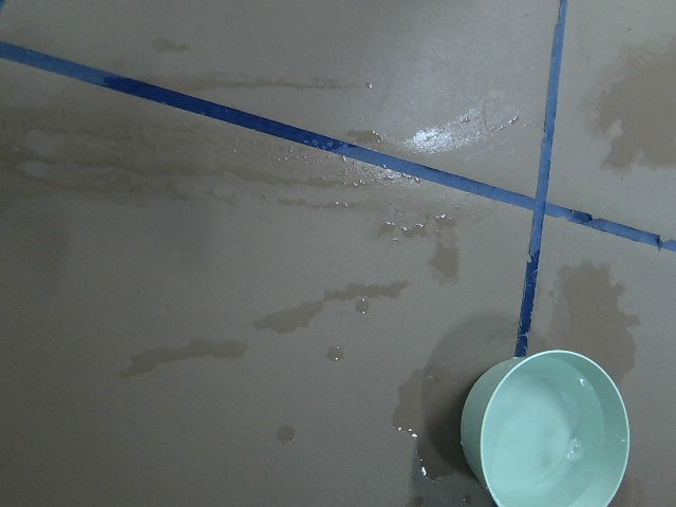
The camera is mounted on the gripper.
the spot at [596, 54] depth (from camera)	42.3cm
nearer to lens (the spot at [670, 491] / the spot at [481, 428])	The spot at [481, 428]
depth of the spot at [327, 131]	34.6cm
